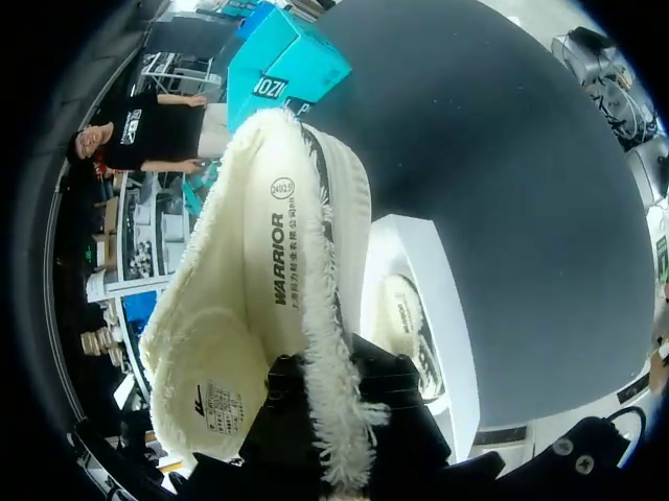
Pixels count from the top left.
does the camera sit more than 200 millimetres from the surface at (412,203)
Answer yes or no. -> yes
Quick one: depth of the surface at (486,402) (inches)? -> about 9.1 inches
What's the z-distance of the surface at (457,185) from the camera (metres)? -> about 0.297 metres
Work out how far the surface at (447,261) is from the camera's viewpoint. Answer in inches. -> about 12.2 inches
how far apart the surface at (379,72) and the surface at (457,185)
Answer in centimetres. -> about 32.8 centimetres
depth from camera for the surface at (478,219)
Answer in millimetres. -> about 276 millimetres
